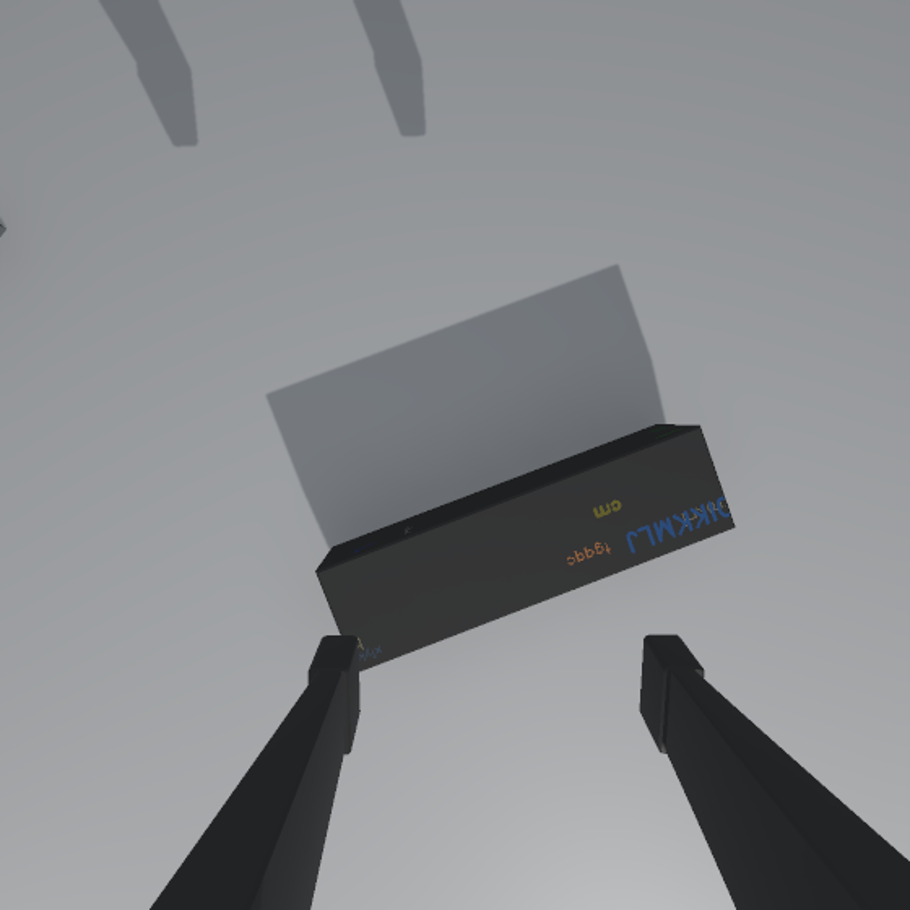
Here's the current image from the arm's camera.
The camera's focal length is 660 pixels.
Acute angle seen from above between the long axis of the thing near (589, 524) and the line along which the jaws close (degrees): 21
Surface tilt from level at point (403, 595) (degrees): 0
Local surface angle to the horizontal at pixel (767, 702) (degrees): 0
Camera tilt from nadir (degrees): 4
